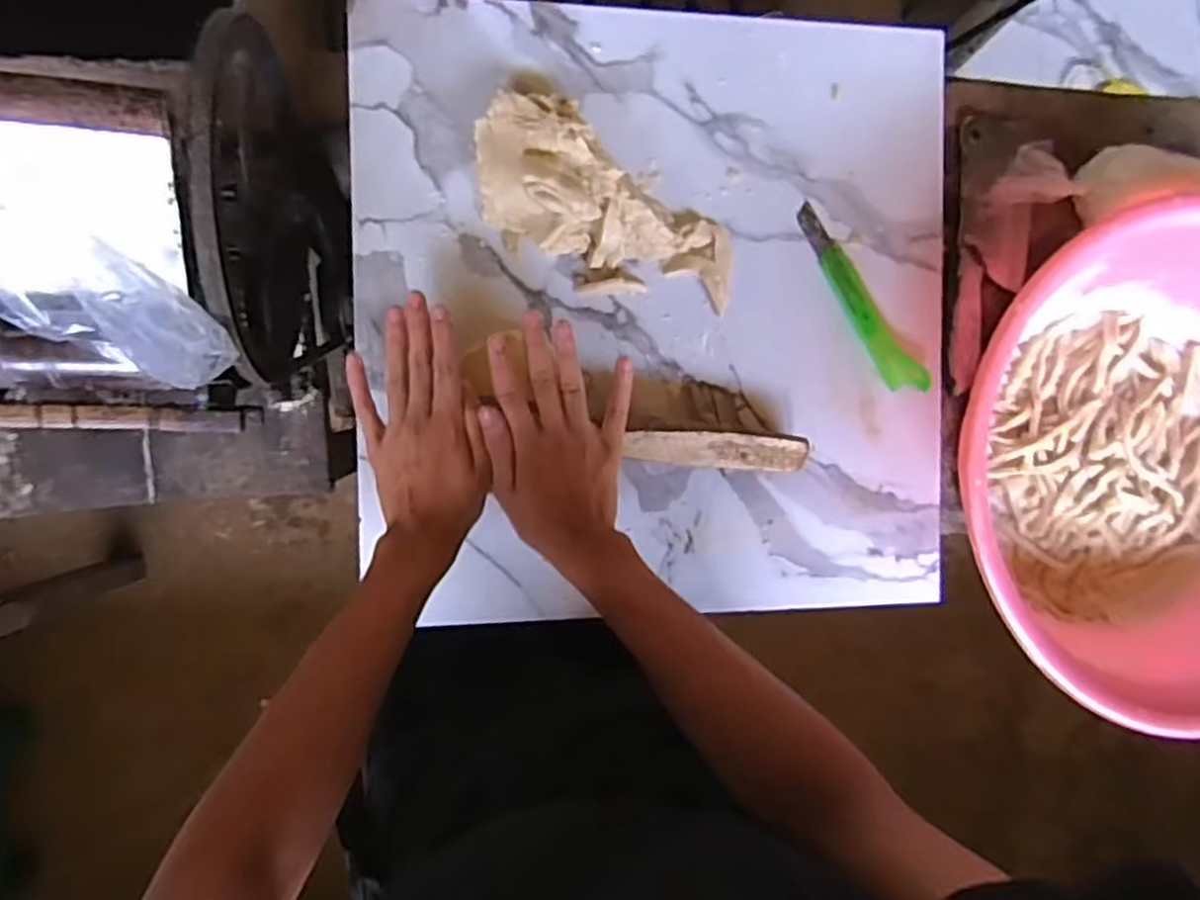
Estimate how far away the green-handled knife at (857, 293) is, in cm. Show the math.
Edges: (797, 212), (923, 391)
Real size across the view ≈ 18.5 cm
Size in pixels = √((923 − 797)² + (391 − 212)²) = 219 px
Focal length ≈ 750 px
Depth = focal length × real size ÷ size in pixels = 750 × 18.5 ÷ 219 = 63.4 cm
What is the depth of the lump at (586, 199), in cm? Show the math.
Edges: (483, 114), (722, 314)
Real size across the view ≈ 24.4 cm
Size in pixels = √((722 − 483)² + (314 − 114)²) = 312 px
Depth = focal length × real size ÷ size in pixels = 750 × 24.4 ÷ 312 = 58.7 cm
